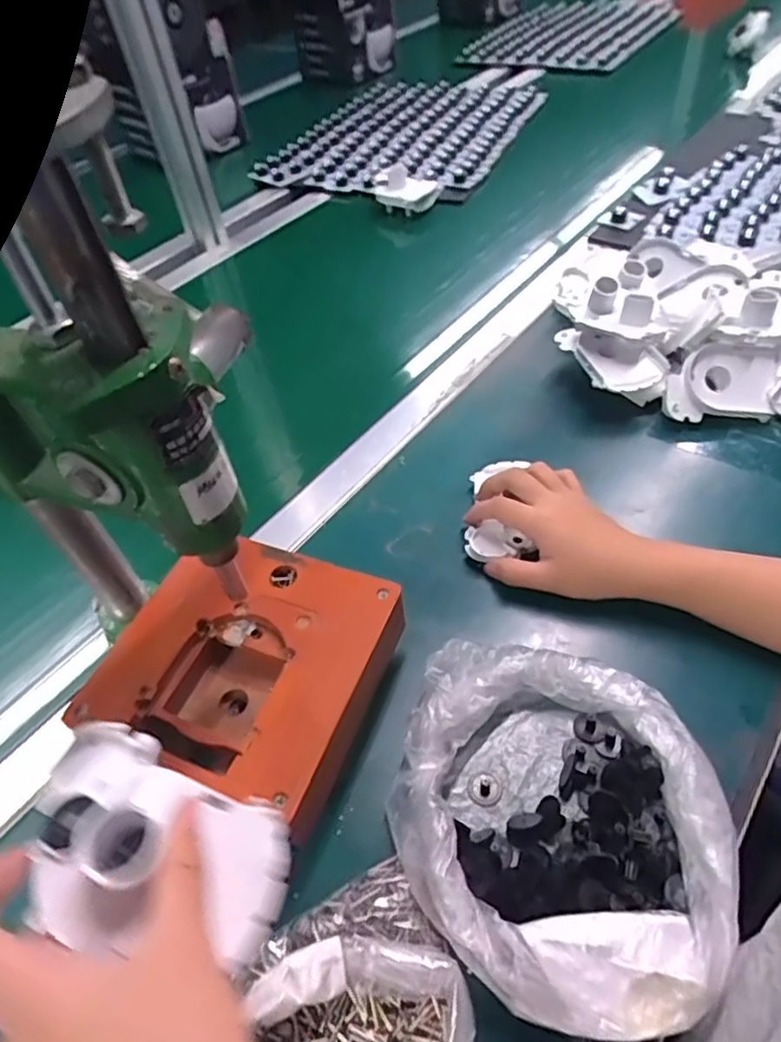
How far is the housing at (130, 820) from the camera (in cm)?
23.3
